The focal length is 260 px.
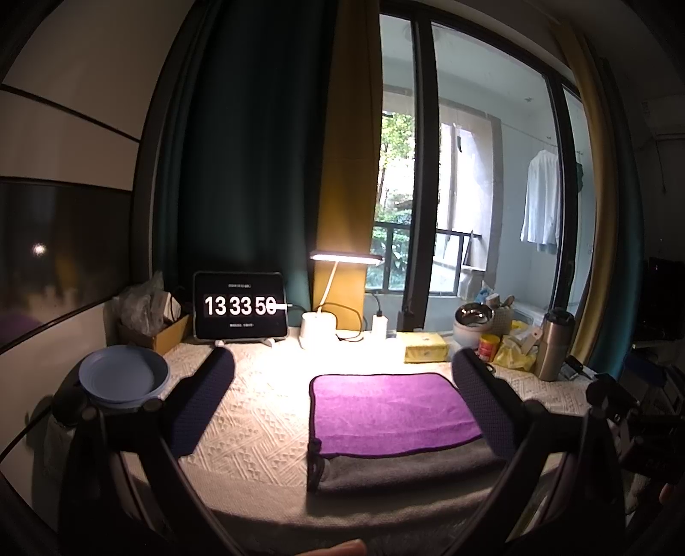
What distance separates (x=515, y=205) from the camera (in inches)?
82.84

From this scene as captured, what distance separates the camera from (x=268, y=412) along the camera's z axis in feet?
1.25

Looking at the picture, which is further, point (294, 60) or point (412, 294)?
point (412, 294)

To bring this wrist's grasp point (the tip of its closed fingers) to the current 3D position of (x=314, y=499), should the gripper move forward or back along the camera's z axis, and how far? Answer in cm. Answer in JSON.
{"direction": "forward", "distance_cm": 9.3}

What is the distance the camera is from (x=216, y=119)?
56.4 centimetres

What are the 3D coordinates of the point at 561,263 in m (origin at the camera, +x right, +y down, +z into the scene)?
(1.064, -0.061, 0.928)

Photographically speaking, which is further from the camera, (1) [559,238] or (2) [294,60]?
(1) [559,238]

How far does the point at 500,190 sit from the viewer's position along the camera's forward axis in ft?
7.02

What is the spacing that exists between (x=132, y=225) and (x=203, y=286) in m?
0.25

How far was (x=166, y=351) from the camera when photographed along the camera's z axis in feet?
1.61

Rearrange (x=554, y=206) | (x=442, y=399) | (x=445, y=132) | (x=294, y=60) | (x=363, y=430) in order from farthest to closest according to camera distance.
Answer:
(x=445, y=132) > (x=554, y=206) > (x=294, y=60) > (x=442, y=399) > (x=363, y=430)

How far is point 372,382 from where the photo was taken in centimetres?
50.8

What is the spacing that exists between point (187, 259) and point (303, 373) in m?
0.46

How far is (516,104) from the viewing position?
1842 mm

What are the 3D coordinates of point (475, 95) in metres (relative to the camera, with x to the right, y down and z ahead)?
(1.347, -1.802, 1.897)

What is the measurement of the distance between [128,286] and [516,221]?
283.6 centimetres

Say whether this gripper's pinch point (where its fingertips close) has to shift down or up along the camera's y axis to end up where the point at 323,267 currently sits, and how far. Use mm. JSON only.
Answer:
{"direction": "up", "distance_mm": 57}

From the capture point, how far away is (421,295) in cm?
86.8

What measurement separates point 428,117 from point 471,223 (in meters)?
2.10

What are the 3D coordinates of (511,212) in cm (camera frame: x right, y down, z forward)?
(168.7, -62.8, 213.7)

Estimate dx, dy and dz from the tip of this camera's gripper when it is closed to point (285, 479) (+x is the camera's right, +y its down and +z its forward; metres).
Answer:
(-0.068, 0.221, 0.120)

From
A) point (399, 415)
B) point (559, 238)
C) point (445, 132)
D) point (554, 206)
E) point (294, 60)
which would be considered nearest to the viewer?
point (399, 415)

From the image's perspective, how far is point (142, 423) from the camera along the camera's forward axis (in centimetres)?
5.4

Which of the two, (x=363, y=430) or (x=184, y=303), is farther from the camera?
(x=184, y=303)

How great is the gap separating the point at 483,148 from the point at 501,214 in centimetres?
69.9

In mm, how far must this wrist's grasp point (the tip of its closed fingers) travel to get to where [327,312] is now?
595

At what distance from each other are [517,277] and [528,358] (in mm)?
2184
